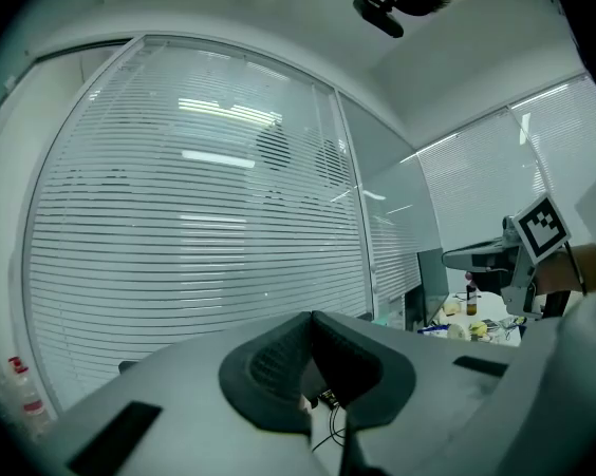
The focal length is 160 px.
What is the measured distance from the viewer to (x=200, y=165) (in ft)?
1.488

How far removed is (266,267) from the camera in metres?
0.501

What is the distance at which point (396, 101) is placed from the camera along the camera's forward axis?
159.0 centimetres

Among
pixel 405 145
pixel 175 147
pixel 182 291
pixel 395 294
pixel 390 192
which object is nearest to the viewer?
pixel 182 291

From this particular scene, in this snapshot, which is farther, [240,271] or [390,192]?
[390,192]

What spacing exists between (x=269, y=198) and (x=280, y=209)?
0.053 metres

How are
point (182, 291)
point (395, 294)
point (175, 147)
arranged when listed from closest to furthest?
point (182, 291)
point (175, 147)
point (395, 294)

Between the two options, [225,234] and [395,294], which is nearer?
[225,234]

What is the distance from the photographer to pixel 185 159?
0.432m

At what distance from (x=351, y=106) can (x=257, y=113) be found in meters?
0.862

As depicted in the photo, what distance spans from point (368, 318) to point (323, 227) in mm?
425

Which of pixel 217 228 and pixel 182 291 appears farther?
pixel 217 228

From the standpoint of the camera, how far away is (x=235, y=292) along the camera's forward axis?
439mm

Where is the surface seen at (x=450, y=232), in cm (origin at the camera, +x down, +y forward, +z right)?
(-5.3, 130.6, 166.3)

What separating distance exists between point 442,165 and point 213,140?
7.135 ft

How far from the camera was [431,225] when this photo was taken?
1315mm

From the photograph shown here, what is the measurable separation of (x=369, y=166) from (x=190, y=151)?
948 mm

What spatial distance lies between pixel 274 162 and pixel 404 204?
101.1 centimetres

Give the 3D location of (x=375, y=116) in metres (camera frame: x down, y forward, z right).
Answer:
(-1.127, 1.148, 0.694)

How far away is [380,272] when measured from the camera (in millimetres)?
761

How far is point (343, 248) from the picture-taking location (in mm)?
674

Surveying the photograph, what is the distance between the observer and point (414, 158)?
1465 millimetres

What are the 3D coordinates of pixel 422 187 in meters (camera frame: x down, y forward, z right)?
(-0.547, 1.373, 1.320)
